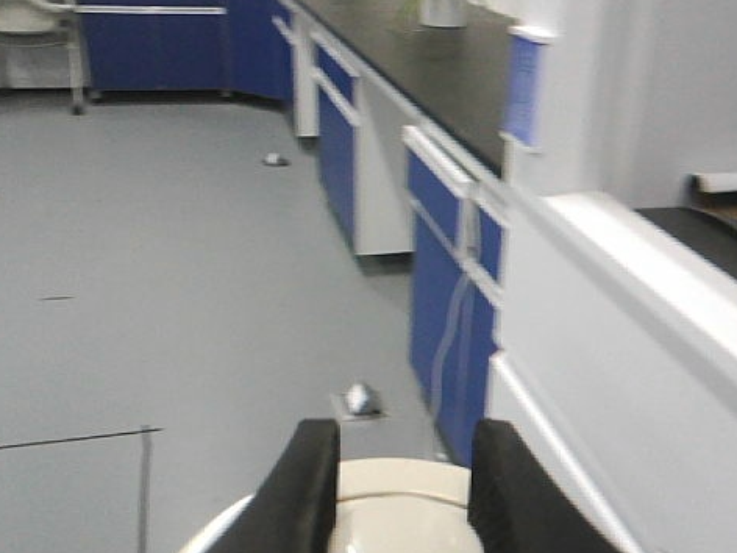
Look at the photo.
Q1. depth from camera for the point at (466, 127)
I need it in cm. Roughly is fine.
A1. 138 centimeters

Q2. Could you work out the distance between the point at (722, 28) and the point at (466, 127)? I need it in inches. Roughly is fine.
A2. 27 inches

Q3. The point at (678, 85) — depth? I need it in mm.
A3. 736 millimeters

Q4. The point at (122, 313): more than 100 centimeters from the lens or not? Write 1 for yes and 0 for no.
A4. 1

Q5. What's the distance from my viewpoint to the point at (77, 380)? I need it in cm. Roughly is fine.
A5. 201 centimeters

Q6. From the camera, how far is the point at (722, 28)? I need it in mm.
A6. 721 millimeters

